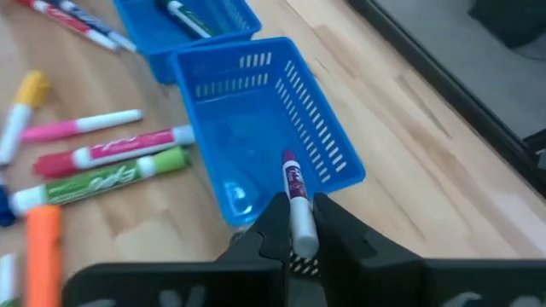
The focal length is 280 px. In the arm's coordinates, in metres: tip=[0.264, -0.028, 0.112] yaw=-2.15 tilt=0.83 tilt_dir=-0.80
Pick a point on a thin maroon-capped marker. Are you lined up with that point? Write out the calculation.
Thin maroon-capped marker: at (293, 199)
Spot straight below the gripper: (250, 247)
Gap right in the image ≈ -0.005 m (as if seen from straight overhead; perspective puts the point's pixel right of the landing spot)
Gap up in the image ≈ -0.001 m
Image right, in the arm's axes = (cos(yaw), sin(yaw)) = (cos(-2.15), sin(-2.15)) = (-0.547, -0.837)
Image up, in the arm's axes = (-sin(yaw), cos(yaw)) = (0.837, -0.547)
Move = gap right · image right + gap up · image up = -0.005 · (-0.547, -0.837) + (-0.001) · (0.837, -0.547) = (0.002, 0.005) m
New position = tip + move = (0.264, -0.028) + (0.002, 0.005) = (0.266, -0.023) m
Distance to move = √(0.002² + 0.005²) = 0.005 m
Lined up (within 0.02 m)? 0.005 < 0.02, so yes
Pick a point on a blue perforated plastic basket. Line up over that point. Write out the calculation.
Blue perforated plastic basket: at (328, 166)
Spot straight below the gripper: (250, 247)
Gap right in the image ≈ 0.064 m
Gap up in the image ≈ 0.068 m
Image right, in the arm's axes = (cos(yaw), sin(yaw)) = (cos(-2.15), sin(-2.15)) = (-0.547, -0.837)
Image up, in the arm's axes = (-sin(yaw), cos(yaw)) = (0.837, -0.547)
Move = gap right · image right + gap up · image up = 0.064 · (-0.547, -0.837) + 0.068 · (0.837, -0.547) = (0.022, -0.091) m
New position = tip + move = (0.264, -0.028) + (0.022, -0.091) = (0.286, -0.119) m
Distance to move = √(0.022² + (-0.091)²) = 0.094 m
Lined up to begin with (within 0.02 m)? 0.094 ≥ 0.02, so no
